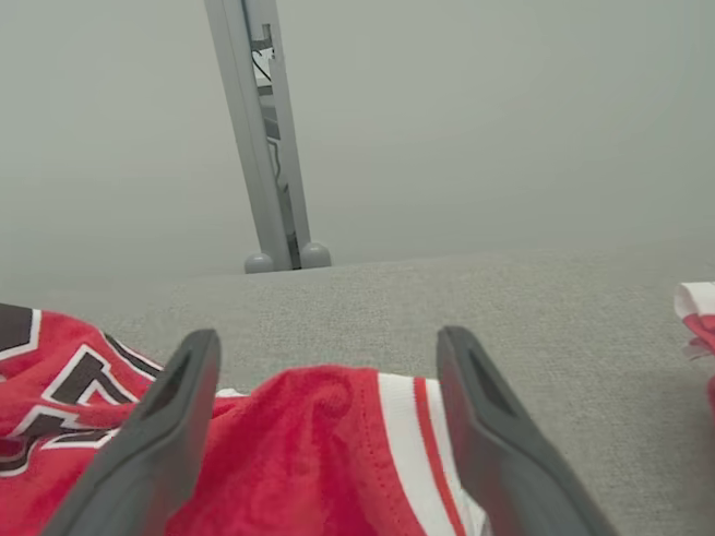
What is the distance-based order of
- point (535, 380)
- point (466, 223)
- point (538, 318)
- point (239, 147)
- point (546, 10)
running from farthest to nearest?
point (466, 223) → point (239, 147) → point (546, 10) → point (538, 318) → point (535, 380)

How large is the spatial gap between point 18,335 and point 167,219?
0.518m

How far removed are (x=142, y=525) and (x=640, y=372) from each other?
0.819ft

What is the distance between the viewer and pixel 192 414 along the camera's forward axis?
84 millimetres

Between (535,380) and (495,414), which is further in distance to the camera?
(535,380)

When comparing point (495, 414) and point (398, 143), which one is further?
point (398, 143)

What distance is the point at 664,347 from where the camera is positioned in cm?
27.4

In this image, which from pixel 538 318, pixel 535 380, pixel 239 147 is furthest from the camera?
pixel 239 147

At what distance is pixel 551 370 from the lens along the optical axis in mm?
262

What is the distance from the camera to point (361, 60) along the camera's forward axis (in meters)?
0.594

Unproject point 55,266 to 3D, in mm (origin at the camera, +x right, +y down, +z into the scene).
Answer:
(-401, -2, 688)

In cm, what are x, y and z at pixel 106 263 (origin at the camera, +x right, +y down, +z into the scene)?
(-33.1, -0.6, 68.9)

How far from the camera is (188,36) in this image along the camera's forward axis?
57.2 cm

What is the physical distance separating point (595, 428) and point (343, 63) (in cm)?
48.2

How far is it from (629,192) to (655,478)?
0.531m

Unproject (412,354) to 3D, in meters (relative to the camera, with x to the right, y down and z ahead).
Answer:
(0.028, 0.045, 0.282)

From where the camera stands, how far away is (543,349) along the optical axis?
0.916ft

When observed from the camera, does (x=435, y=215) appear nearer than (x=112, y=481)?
No

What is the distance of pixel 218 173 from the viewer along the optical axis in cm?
64.0

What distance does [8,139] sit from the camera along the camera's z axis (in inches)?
24.08

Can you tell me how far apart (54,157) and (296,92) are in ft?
0.982

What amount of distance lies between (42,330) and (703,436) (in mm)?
256

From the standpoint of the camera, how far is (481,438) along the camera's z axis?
0.266 ft
